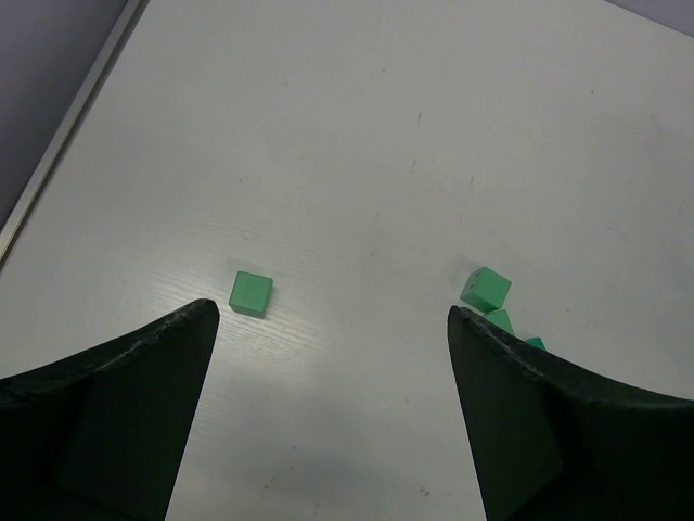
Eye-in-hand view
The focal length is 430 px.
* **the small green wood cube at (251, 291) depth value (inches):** 13.5
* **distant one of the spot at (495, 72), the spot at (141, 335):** spot at (495, 72)
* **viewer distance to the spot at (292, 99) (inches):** 16.6
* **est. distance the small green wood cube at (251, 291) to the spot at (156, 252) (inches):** 3.7
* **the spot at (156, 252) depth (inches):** 14.4
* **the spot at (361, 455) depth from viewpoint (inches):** 14.1
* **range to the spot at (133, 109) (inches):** 15.4
